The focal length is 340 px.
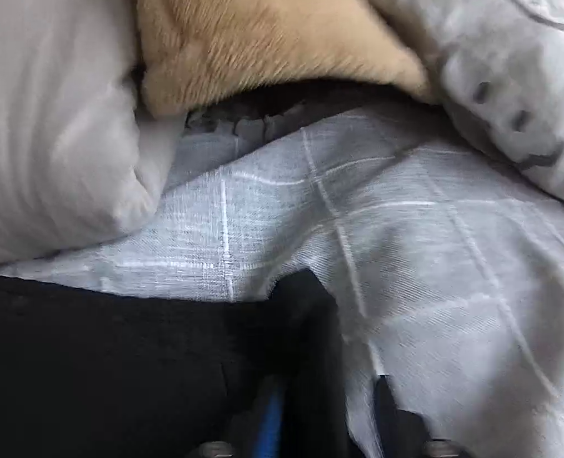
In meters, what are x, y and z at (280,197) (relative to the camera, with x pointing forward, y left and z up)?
(0.214, 0.001, 0.020)

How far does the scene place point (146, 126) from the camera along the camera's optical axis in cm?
16.4

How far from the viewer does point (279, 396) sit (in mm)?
102

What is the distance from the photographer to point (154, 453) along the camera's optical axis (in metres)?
0.101

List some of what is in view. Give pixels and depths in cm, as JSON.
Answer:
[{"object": "tan blanket", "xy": [244, 8], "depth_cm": 12.2}, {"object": "bed", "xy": [466, 252], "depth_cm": 15.6}]

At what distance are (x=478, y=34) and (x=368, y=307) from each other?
0.586 feet

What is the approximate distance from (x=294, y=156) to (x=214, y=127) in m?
0.095

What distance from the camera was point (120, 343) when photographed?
135 millimetres

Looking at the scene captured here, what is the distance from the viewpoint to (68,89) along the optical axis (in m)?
0.125

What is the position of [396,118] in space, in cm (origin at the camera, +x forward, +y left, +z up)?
(27.3, -9.4, 9.9)

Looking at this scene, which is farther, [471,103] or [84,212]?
[471,103]

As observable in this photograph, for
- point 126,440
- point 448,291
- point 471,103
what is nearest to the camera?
point 126,440

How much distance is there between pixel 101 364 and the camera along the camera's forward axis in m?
0.127

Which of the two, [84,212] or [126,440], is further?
[84,212]

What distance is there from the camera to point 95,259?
16.5 cm

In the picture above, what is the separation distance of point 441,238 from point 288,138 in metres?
0.148

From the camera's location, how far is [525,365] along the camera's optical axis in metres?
0.109

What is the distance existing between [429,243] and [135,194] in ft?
0.483
